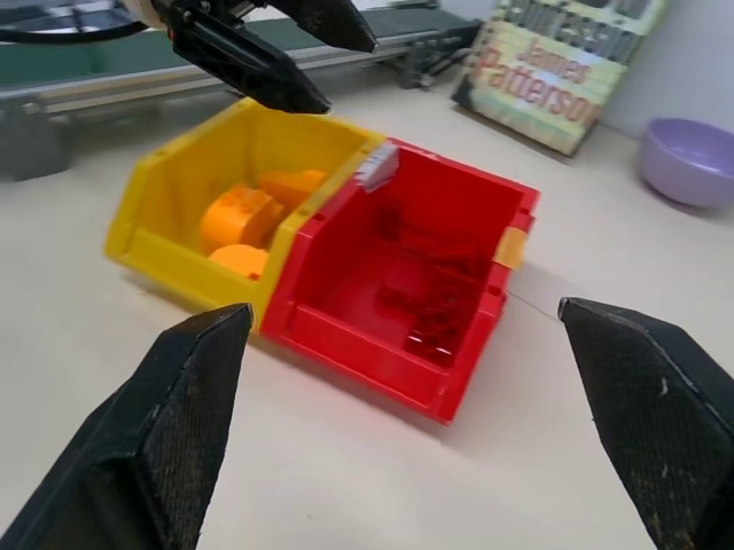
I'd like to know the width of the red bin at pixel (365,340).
11.2 cm
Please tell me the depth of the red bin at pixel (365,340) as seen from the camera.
23.7 cm
